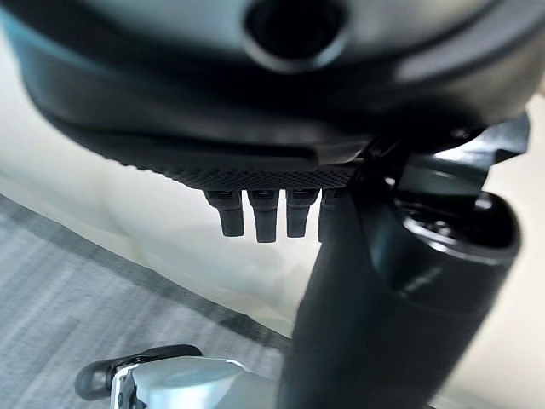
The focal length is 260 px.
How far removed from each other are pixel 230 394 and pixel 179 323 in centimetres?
41.2

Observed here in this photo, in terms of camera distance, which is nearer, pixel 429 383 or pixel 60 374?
pixel 429 383

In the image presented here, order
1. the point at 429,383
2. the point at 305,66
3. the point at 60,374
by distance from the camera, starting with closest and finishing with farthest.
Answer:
the point at 305,66
the point at 429,383
the point at 60,374

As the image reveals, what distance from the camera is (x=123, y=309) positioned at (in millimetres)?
565

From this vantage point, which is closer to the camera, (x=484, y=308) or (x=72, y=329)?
(x=484, y=308)

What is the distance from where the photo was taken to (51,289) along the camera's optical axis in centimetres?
55.0

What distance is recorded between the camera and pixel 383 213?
0.212ft

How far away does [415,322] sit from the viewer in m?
0.07

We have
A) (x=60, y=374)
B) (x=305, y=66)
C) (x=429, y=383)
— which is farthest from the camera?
(x=60, y=374)

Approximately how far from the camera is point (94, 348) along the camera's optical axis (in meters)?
0.53

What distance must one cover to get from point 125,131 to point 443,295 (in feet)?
0.28

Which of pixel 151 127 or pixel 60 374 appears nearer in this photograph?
pixel 151 127

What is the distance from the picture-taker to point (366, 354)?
0.08 meters

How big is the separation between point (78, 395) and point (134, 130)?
0.66m

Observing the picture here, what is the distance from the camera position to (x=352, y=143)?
6.2 cm

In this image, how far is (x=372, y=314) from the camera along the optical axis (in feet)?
0.23

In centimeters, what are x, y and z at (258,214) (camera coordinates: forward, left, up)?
(14.3, 1.4, 0.0)

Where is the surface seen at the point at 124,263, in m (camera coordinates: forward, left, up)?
(0.597, 0.368, -0.115)

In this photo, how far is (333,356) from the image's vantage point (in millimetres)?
85

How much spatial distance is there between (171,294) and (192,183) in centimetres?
59.3

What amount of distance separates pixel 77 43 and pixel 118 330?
0.66m

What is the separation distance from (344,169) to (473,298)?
0.05m

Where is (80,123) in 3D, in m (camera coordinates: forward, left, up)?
(0.060, 0.047, 0.021)
